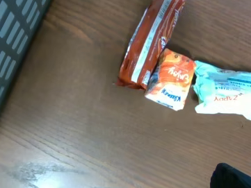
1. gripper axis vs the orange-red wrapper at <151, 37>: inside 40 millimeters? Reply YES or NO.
NO
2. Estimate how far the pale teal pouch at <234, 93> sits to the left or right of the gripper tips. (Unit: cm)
Right 17.7 centimeters
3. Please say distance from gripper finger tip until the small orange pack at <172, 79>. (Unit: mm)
About 238 millimeters
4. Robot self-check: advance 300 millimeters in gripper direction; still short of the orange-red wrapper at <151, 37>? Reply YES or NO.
NO
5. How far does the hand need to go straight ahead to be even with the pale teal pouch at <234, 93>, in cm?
About 20.1 centimeters
